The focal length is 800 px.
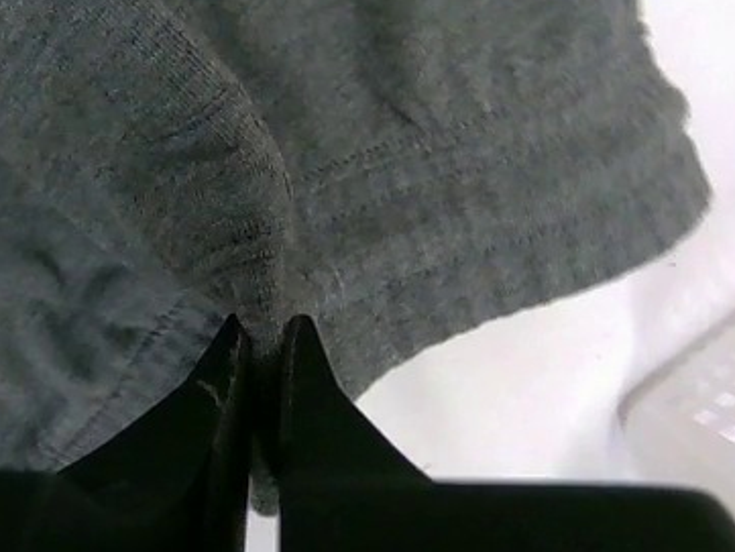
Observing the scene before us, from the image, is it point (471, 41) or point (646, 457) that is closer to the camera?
point (471, 41)

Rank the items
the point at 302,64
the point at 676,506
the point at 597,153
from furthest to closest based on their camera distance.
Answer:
the point at 597,153, the point at 302,64, the point at 676,506

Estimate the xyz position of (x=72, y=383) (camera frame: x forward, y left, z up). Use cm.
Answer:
(19.1, 7.2, -2.6)

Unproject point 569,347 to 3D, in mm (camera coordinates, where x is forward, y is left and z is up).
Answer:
(302, -73, -26)

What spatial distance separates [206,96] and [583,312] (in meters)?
0.19

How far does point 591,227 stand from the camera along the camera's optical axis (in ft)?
0.70

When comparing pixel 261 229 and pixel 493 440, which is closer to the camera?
pixel 261 229

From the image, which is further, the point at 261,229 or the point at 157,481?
the point at 261,229

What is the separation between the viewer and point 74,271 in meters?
0.18

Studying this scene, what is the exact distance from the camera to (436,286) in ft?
0.65

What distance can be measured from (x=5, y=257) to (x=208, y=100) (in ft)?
0.22

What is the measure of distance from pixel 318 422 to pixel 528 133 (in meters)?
0.13

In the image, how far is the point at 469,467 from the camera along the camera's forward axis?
1.001 ft

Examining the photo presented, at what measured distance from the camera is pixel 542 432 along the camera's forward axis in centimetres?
31.7

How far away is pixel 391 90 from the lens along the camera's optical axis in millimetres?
189

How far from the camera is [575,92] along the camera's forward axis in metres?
0.20

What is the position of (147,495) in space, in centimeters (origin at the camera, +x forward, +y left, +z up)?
(6.9, 1.9, -1.9)

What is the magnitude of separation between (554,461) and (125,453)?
10.65 inches

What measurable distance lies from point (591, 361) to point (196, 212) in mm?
202

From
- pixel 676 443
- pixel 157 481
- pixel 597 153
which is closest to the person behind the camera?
pixel 157 481

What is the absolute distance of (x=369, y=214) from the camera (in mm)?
189

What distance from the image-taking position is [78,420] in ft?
0.64

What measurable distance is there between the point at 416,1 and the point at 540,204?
5.9 cm
